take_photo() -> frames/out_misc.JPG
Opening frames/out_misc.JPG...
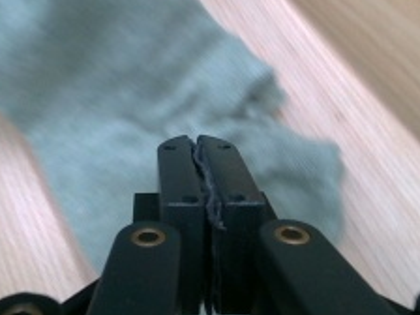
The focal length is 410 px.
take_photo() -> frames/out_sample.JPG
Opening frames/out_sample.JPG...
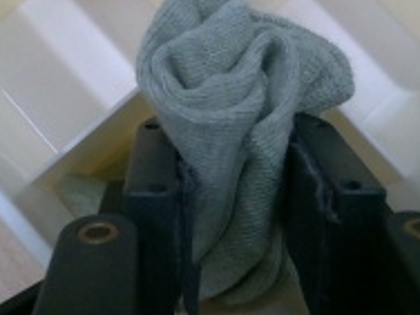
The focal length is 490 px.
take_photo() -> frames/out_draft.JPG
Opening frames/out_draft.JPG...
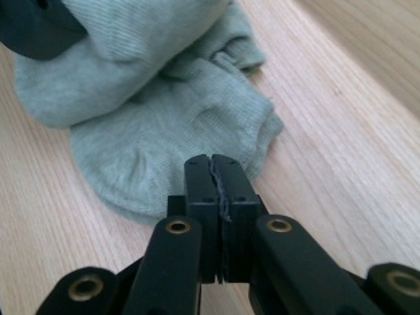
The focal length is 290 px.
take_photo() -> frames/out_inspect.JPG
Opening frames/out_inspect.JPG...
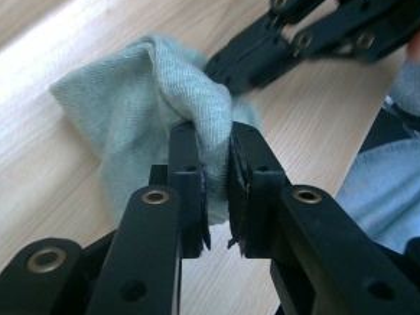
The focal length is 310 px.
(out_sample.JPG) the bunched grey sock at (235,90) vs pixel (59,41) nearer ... The bunched grey sock at (235,90)
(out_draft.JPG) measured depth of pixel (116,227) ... 4.4 inches
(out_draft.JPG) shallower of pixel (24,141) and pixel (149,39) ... Pixel (149,39)
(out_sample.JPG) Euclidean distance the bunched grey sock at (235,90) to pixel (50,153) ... 3.5 inches
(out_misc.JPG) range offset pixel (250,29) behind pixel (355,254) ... 1.0 inches
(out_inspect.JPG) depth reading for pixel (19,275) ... 2.1 inches
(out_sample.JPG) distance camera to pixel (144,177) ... 3.0 inches
